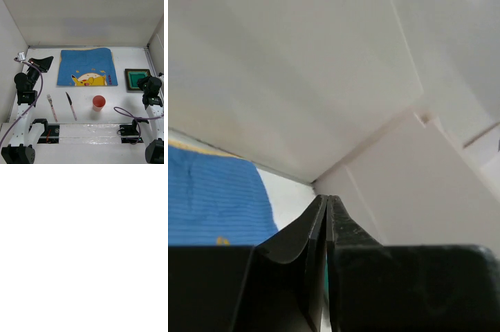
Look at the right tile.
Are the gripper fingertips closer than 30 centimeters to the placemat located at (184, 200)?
No.
